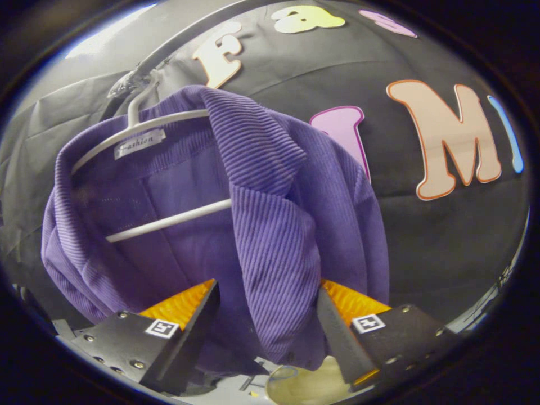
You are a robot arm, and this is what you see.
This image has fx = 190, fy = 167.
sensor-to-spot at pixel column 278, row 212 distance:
10 cm
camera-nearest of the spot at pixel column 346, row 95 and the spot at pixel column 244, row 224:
the spot at pixel column 244, row 224
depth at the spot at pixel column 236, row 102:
11 cm
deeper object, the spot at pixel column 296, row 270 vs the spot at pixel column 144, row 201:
the spot at pixel column 144, row 201
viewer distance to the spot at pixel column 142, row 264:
12 cm
